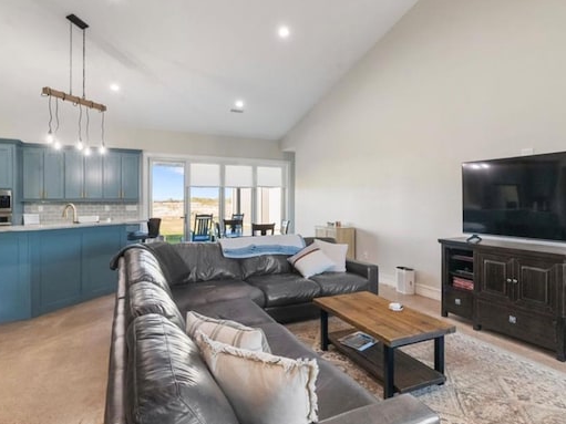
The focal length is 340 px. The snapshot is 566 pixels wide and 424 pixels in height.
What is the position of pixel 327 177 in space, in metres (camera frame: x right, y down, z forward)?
(0.92, -0.70, 7.02)

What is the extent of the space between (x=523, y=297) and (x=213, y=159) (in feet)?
22.1

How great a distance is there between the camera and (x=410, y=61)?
4.89 m

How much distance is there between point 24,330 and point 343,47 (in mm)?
5540

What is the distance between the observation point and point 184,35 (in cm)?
484

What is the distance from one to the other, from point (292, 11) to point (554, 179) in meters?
3.66

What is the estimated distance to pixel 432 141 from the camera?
182 inches

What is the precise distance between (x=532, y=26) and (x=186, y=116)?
19.4 feet

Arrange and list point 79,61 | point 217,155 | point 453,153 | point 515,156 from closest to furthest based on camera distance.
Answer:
point 515,156
point 453,153
point 79,61
point 217,155

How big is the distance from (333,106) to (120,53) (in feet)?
12.1

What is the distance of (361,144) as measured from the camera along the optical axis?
597cm

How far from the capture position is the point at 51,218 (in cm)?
690

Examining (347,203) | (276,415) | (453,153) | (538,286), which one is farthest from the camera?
(347,203)

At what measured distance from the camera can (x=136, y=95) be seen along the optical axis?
20.7 feet

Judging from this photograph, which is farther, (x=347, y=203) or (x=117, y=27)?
(x=347, y=203)

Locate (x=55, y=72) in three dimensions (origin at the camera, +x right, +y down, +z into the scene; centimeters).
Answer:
(-348, -215, 557)

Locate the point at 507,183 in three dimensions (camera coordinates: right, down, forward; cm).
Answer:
(232, -30, 341)

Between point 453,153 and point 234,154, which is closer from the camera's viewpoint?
point 453,153

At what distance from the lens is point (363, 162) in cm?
592

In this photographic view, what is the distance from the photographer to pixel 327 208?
277 inches

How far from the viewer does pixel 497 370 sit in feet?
8.47

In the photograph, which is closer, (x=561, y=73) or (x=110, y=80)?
(x=561, y=73)

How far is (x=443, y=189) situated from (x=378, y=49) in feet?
8.45
